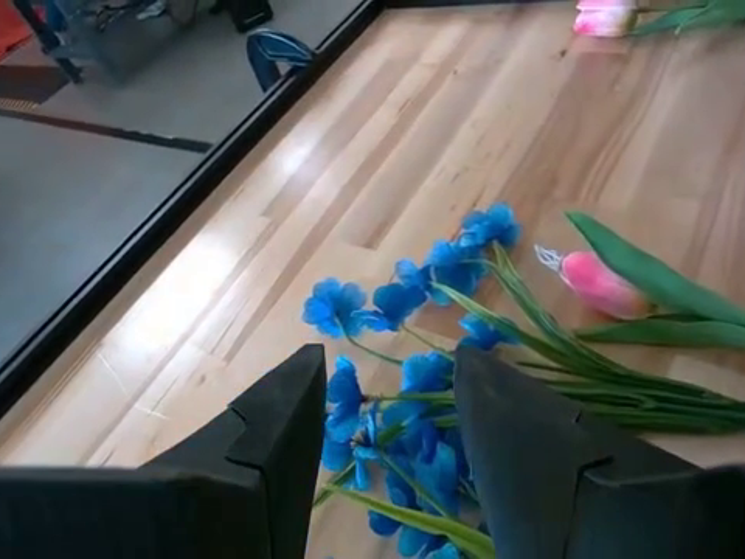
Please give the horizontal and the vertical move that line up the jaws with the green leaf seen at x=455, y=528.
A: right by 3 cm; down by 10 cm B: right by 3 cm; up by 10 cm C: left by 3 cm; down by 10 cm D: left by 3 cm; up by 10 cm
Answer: A
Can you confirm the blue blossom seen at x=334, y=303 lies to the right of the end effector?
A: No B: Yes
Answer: A
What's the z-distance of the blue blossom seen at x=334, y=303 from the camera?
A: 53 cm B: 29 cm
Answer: B
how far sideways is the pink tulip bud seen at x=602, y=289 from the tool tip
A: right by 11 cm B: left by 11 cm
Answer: A
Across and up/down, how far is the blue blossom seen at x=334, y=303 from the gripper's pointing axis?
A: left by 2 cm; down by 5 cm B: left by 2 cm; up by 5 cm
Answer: A
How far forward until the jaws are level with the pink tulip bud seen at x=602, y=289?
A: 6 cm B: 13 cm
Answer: B
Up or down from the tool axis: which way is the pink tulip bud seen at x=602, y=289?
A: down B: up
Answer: A
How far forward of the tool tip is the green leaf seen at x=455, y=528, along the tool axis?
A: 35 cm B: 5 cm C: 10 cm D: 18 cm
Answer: B
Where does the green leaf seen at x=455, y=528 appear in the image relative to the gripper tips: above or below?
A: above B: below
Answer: B
